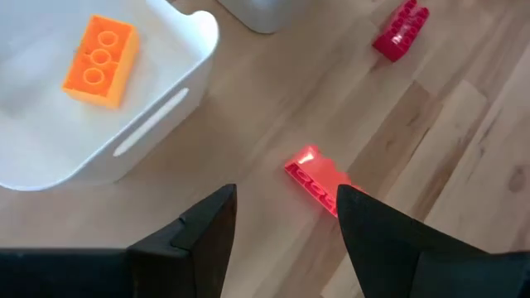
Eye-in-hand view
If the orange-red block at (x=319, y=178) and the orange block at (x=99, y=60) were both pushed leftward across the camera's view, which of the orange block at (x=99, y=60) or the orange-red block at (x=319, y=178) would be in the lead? The orange block
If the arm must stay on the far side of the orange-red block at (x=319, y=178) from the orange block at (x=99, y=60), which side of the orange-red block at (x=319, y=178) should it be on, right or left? Right
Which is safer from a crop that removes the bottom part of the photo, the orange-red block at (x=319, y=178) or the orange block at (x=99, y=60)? The orange block
